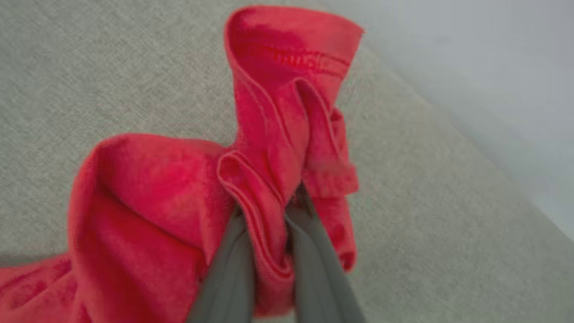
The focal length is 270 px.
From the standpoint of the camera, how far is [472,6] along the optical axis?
275 mm

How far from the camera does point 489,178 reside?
211mm

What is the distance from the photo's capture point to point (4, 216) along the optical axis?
0.111 m

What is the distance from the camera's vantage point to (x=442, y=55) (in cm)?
33.9

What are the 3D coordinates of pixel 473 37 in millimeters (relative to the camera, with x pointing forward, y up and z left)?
(299, 136, -204)

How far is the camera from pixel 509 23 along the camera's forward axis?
0.268m

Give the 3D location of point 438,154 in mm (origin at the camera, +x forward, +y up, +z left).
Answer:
(196, 5, -107)

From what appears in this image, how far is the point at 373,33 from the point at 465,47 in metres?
0.112

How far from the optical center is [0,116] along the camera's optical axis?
116 millimetres

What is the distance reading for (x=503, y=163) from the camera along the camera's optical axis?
0.424m

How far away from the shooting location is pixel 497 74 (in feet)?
1.046

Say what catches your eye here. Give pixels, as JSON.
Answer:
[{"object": "garment", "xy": [284, 101]}]

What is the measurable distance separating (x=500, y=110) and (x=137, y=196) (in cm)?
42.5

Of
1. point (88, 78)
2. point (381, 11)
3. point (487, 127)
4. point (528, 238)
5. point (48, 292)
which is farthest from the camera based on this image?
point (487, 127)

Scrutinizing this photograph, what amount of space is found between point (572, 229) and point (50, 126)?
0.677 m

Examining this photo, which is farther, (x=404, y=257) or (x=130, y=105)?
(x=404, y=257)

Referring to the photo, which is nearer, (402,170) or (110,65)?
(110,65)

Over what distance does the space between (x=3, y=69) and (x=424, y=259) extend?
0.256 metres
